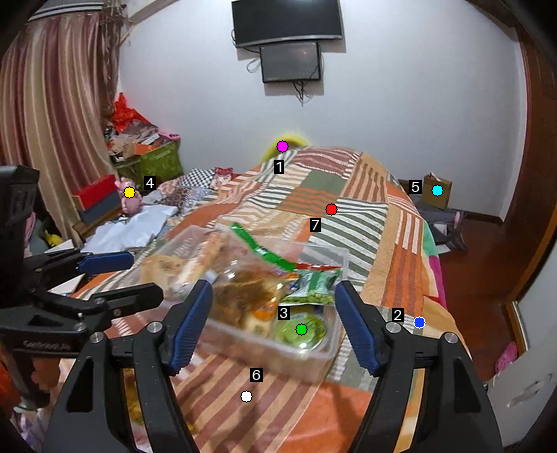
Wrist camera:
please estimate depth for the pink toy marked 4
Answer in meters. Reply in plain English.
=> Roughly 0.938 m.
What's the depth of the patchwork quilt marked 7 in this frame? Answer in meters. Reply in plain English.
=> Maybe 0.451 m.
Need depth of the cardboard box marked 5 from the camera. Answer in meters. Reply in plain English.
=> Looks like 1.054 m.
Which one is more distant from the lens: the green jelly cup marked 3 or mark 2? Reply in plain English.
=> It would be mark 2.
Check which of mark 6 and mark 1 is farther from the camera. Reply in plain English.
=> Mark 1, I'd say.
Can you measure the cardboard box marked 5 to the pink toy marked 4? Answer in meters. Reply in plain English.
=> Close to 1.807 m.
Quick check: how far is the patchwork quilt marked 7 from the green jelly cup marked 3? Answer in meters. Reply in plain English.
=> About 0.315 m apart.
